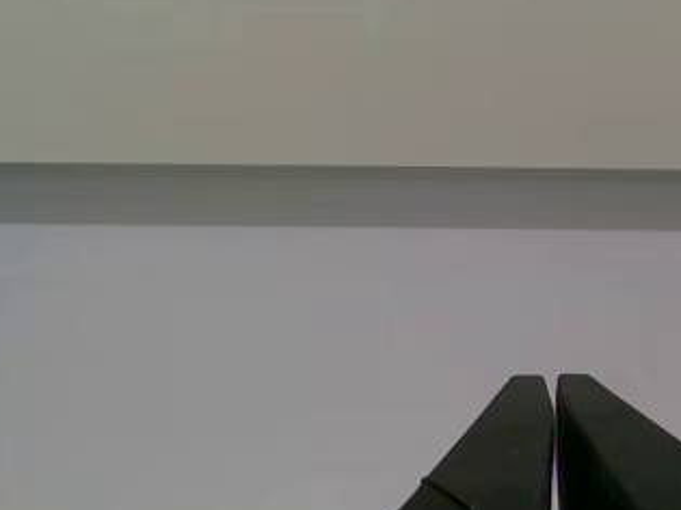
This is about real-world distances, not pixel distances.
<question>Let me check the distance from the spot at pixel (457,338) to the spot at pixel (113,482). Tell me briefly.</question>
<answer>26.3 cm</answer>
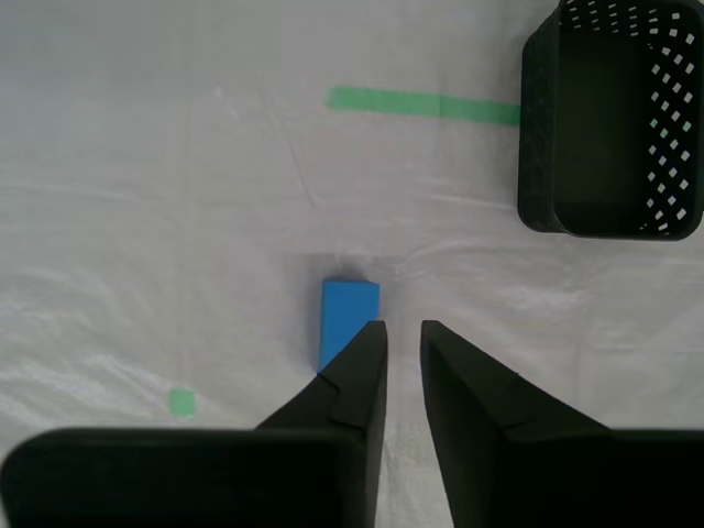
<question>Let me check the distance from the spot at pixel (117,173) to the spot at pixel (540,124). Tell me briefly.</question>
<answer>32.6 cm</answer>
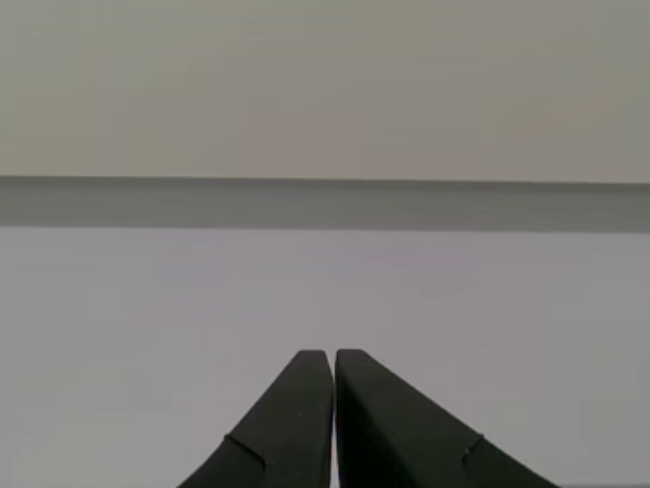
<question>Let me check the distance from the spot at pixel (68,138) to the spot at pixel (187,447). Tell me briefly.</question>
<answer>28.3 cm</answer>
